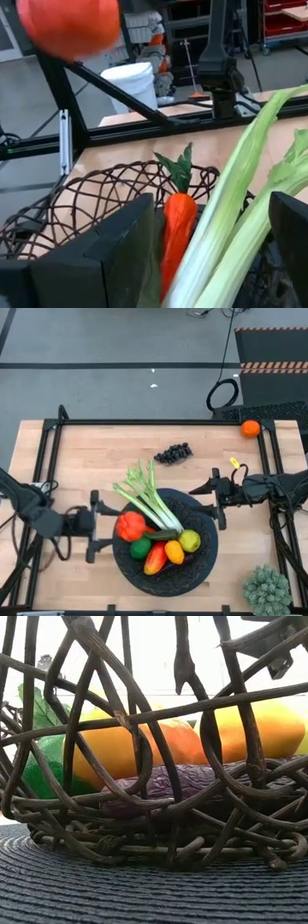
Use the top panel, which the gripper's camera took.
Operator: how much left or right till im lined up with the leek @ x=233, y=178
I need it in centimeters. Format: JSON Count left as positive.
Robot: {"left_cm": -3.5}
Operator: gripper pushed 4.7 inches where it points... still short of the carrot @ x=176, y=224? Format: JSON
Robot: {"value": true}
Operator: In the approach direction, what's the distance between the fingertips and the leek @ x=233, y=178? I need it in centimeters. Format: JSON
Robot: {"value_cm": 13.9}
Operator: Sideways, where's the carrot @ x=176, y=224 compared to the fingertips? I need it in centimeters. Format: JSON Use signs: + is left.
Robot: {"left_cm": 1.9}
